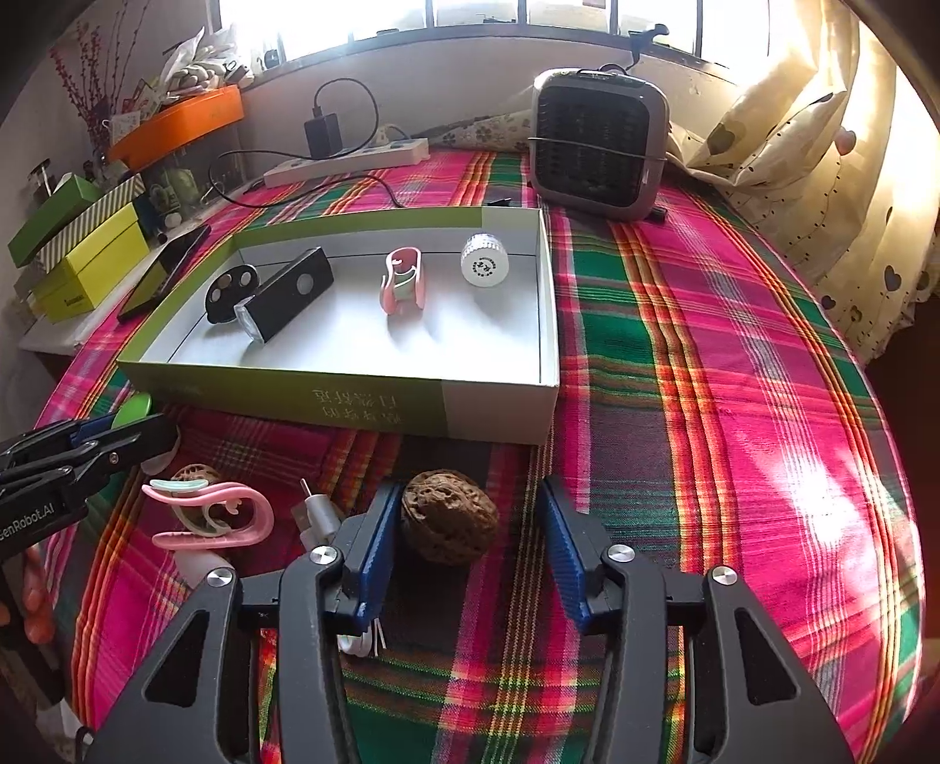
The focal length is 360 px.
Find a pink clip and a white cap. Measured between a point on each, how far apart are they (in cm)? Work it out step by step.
Pink clip: pixel (403, 280), depth ≈ 19.3 cm
White cap: pixel (484, 261), depth ≈ 18.9 cm
Offset across the image ≈ 4.6 cm
Depth offset = 19.3 − 18.9 = 0.4 cm
Distance = √(offset across the image² + depth offset²) = √(4.6² + 0.4²) = 4.6 cm
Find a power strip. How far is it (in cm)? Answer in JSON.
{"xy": [399, 152], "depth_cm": 39.3}
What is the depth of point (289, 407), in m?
0.139
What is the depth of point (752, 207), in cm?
32.0
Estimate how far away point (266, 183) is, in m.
0.431
